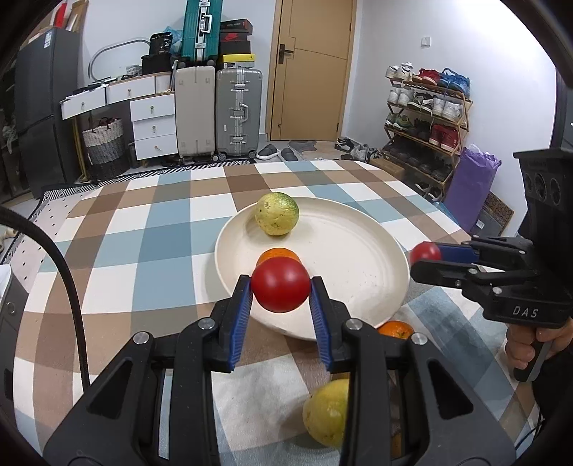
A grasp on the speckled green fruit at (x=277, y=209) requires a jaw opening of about 5 cm.
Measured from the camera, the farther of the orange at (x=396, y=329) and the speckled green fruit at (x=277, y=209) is the speckled green fruit.
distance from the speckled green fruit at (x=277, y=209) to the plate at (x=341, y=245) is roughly 9 cm
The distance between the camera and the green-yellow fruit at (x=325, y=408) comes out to 8 cm.
